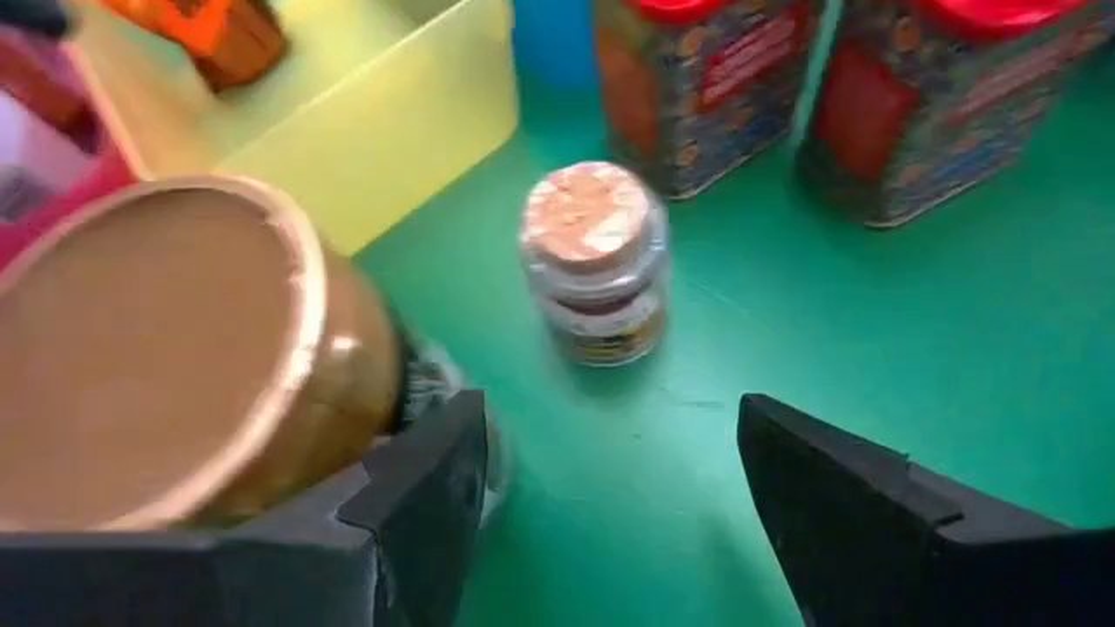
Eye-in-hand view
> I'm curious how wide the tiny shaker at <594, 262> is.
0.037m.
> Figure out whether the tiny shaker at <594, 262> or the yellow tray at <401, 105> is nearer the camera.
The tiny shaker.
